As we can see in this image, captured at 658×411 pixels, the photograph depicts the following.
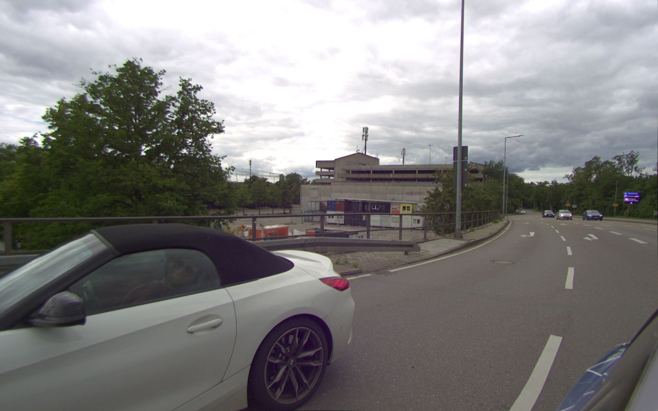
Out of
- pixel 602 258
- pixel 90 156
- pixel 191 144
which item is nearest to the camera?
pixel 602 258

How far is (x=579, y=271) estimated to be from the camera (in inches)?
308

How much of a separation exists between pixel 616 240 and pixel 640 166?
87.7 metres

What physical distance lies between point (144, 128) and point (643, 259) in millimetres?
20920

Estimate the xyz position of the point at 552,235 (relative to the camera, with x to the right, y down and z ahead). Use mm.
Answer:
(12161, 1743, 18115)

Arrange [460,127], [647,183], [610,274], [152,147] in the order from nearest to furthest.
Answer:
[610,274], [460,127], [152,147], [647,183]

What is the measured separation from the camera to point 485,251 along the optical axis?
37.8 feet

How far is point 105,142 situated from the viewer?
46.7 ft

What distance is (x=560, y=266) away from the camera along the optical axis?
8.62 m

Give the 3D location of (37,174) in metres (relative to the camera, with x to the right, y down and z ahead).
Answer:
(-16.25, -1.50, 19.25)

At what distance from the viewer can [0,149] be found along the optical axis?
72.9 metres

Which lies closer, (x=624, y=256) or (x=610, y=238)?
(x=624, y=256)

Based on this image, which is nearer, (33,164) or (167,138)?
(167,138)

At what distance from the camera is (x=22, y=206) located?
18.8m

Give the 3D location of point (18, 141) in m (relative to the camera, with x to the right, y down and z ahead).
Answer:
(-17.67, -3.35, 19.64)

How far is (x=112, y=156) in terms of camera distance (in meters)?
15.7

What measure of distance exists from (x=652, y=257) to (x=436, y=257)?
21.9 ft

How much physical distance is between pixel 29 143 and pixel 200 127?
34.4 ft

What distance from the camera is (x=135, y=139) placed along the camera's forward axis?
16172mm

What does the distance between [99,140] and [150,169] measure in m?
2.68

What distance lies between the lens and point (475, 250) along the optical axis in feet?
38.6

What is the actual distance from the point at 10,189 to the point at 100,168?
9.10 meters

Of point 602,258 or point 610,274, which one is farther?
point 602,258
